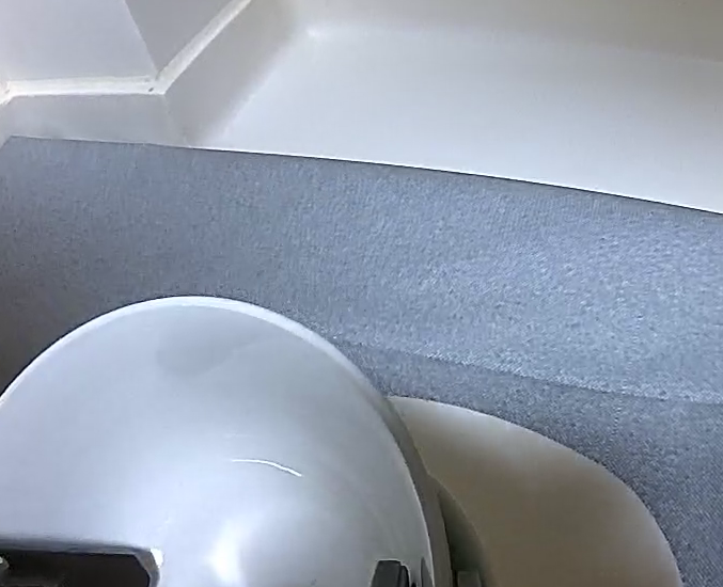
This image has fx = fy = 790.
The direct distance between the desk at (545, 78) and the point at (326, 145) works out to 128 millimeters.
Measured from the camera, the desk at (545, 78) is 437 millimeters away.
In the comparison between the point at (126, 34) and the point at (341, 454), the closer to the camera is the point at (341, 454).
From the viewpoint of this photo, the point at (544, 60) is 449 millimeters away.
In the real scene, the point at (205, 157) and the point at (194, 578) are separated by 302 millimeters, point to point.
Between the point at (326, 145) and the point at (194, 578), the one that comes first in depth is the point at (194, 578).
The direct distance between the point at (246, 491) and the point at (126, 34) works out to 322 millimeters.
